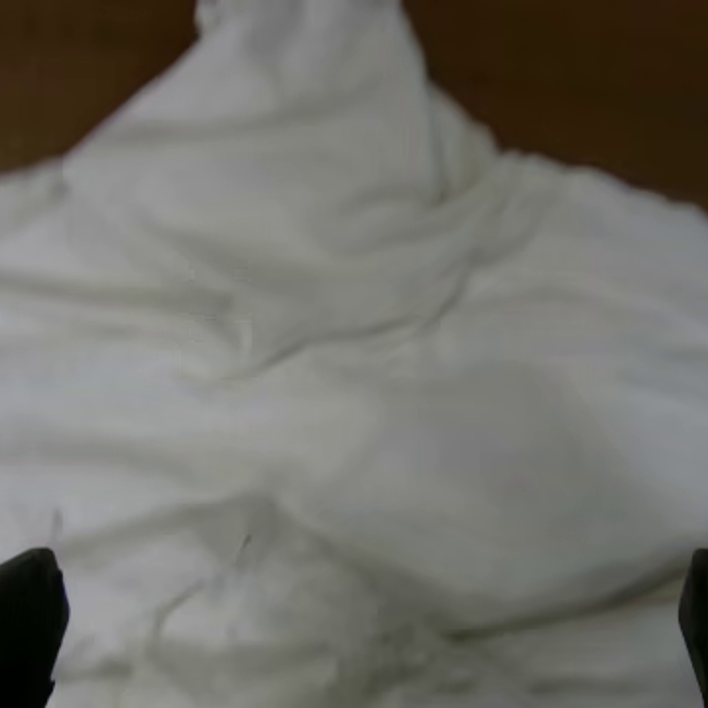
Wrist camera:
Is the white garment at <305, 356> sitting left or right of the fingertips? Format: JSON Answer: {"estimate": "left"}
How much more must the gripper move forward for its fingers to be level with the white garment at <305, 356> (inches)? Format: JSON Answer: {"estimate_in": 6.2}
